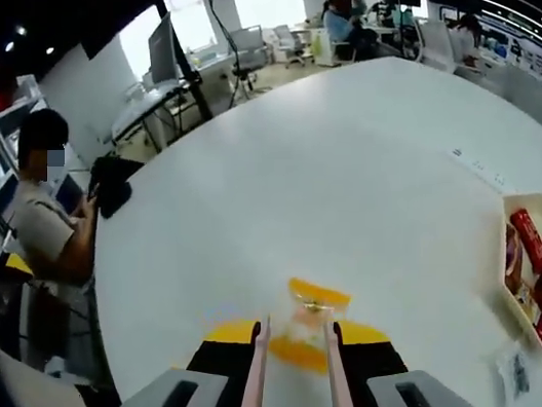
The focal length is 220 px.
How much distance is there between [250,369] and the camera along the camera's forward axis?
0.190 ft

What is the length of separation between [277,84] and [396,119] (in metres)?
2.948

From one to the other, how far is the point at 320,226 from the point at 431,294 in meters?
0.134

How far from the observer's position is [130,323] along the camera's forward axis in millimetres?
205

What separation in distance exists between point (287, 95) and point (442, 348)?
57.2cm

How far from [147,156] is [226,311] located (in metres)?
2.933

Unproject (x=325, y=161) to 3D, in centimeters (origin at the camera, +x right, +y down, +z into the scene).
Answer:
(7.5, -5.9, 29.2)

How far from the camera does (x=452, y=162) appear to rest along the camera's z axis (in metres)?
0.232

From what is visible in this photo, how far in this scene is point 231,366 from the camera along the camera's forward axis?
5.9 centimetres

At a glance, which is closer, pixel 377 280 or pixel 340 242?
pixel 377 280

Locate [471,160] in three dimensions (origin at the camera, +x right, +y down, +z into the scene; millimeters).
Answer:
(305, -76, 223)

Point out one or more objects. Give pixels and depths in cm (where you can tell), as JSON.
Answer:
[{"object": "small clear packet", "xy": [508, 378]}, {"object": "white table", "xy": [376, 173], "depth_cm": 25.4}, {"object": "yellow-orange wrapped food packet", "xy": [307, 317], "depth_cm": 15.6}]

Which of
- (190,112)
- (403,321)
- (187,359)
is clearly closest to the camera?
(403,321)

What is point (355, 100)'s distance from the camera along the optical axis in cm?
40.8

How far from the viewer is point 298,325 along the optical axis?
153 mm

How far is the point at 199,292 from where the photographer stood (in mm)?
212

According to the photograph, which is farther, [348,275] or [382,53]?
[382,53]

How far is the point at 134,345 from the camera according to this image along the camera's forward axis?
0.183m
